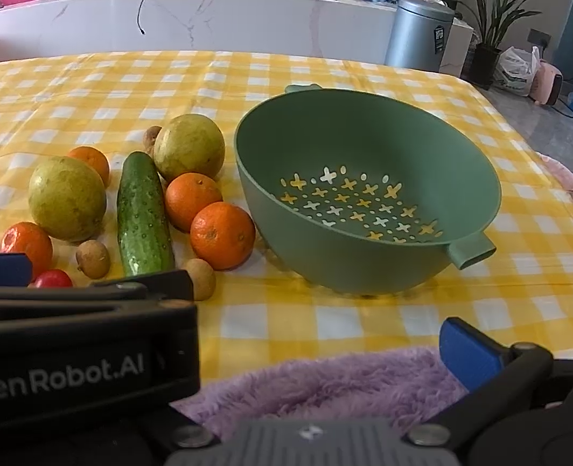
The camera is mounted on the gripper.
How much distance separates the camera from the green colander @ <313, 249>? 0.237 metres.
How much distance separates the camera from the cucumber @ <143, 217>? 0.273 metres.
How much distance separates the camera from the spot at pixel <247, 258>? 0.301 metres.
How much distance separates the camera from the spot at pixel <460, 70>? 1.801 metres.
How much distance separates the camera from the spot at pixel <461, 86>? 0.640 metres.
